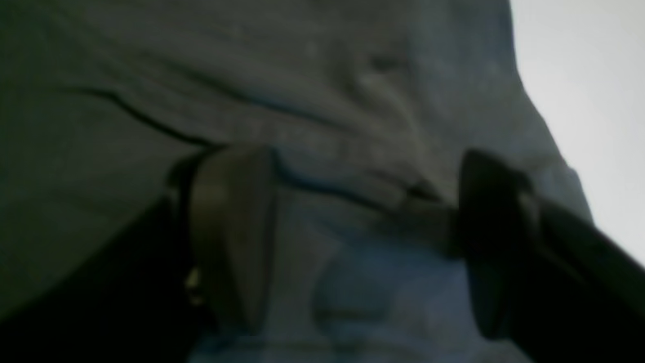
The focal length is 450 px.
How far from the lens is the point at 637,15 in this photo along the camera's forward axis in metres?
0.124

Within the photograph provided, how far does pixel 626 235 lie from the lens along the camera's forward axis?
0.371ft

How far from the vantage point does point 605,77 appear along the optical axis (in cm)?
11.9

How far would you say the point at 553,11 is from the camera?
0.119 meters

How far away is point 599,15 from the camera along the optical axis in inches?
4.79

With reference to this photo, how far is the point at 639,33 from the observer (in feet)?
0.404

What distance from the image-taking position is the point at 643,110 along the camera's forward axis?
0.119 meters

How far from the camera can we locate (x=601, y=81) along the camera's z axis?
11.8cm
